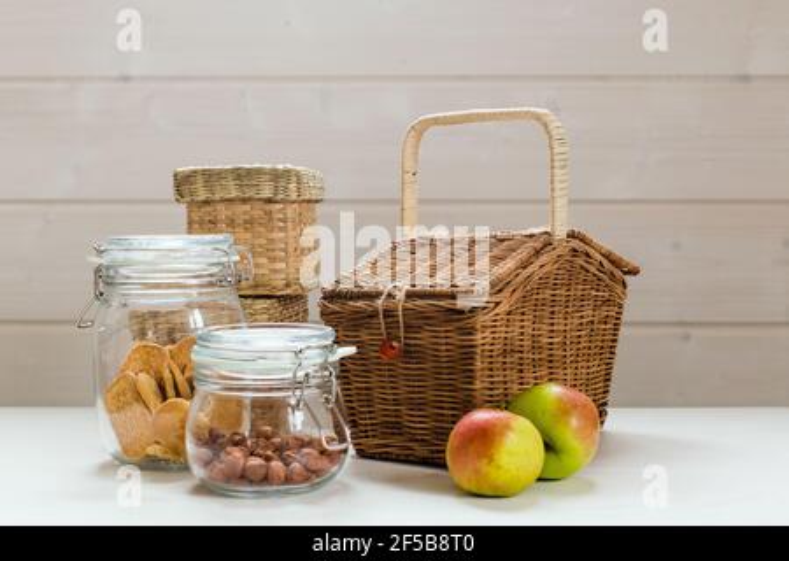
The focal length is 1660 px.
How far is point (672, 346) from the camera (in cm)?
169.8
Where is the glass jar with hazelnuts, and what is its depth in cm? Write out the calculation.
Position in the image: (267, 409)
Opposite edges: (255, 495), (277, 325)
Span in pixels = sqrt((277 - 255)^2 + (495 - 325)^2) = 171 px
Real span ≈ 12.4 cm
Distance = focal length * real span / span in pixels = 1660 * 12.4 / 171 = 120.4 cm
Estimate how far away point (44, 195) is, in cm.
169.6
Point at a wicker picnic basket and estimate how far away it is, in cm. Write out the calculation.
Position in the image: (474, 316)
Opposite edges: (348, 414), (579, 232)
Span in pixels = sqrt((579 - 348)^2 + (414 - 232)^2) = 294 px
Real span ≈ 23.3 cm
Distance = focal length * real span / span in pixels = 1660 * 23.3 / 294 = 131.6 cm
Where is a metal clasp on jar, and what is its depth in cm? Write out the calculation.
Position in the image: (325, 397)
Opposite edges: (304, 349), (334, 451)
Span in pixels = sqrt((334 - 304)^2 + (451 - 349)^2) = 106 px
Real span ≈ 7.7 cm
Distance = focal length * real span / span in pixels = 1660 * 7.7 / 106 = 120.6 cm
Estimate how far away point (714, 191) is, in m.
1.684
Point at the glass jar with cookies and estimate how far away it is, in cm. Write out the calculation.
Position in the image: (156, 335)
Opposite edges: (127, 461), (179, 235)
Span in pixels = sqrt((179 - 127)^2 + (461 - 235)^2) = 232 px
Real span ≈ 18.3 cm
Distance = focal length * real span / span in pixels = 1660 * 18.3 / 232 = 130.9 cm
